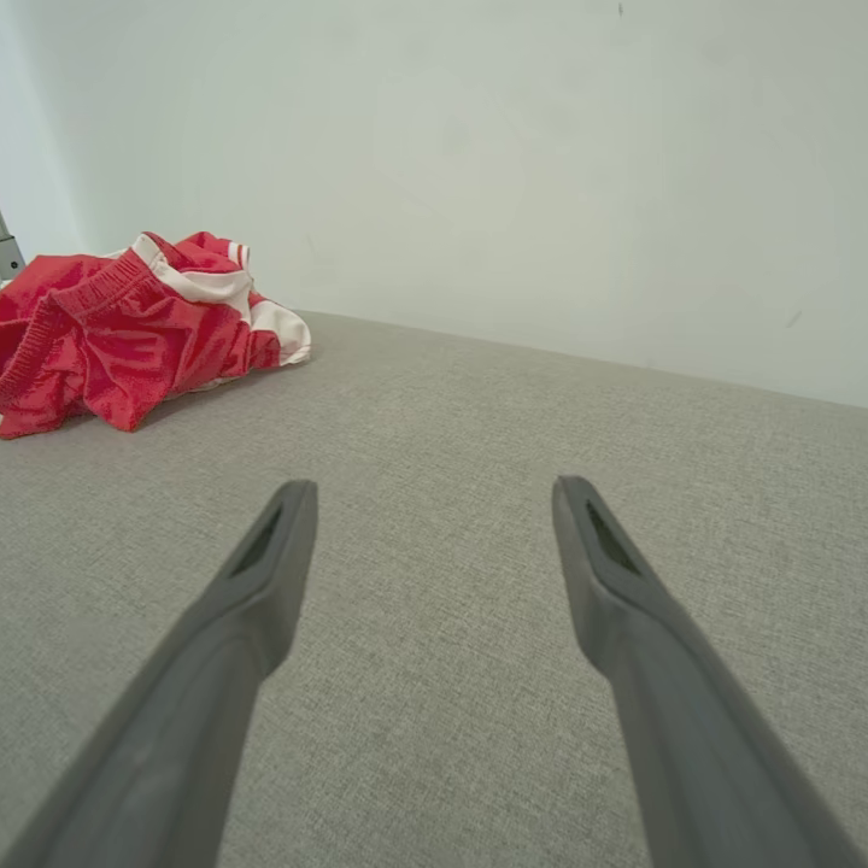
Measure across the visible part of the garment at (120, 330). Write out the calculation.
True size ≈ 9.9 cm
Opposite edges: (104, 257), (140, 419)
Size in the image = √((140 − 104)² + (419 − 257)²) = 166 px
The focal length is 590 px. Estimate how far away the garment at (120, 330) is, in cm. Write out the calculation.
Distance from the camera = focal length × true size / size in the image = 590 × 9.9 / 166 = 35.2 cm
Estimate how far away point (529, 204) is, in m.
0.60
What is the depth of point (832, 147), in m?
0.45
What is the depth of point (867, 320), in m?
0.49
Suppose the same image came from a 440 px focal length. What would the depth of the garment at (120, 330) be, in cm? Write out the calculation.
Distance from the camera = focal length × true size / size in the image = 440 × 9.9 / 166 = 26.2 cm
